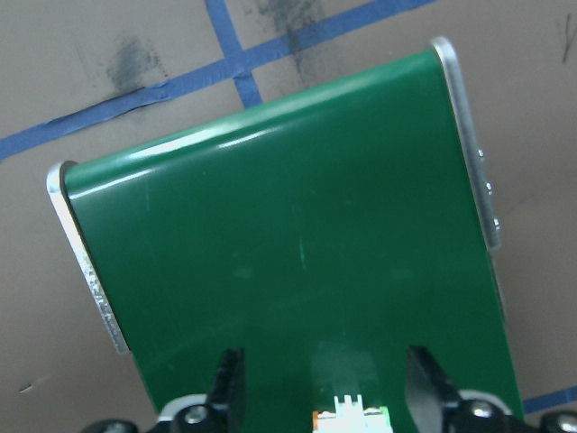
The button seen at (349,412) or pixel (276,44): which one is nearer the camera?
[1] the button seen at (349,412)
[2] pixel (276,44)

1

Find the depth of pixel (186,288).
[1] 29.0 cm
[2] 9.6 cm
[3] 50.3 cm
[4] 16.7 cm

4

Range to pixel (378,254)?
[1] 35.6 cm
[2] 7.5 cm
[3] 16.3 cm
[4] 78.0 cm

3

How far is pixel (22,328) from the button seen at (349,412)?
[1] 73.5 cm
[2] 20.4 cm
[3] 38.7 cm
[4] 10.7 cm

2

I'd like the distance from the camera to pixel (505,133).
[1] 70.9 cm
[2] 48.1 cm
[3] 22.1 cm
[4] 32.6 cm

3

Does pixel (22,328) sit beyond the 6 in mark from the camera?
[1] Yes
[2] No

1

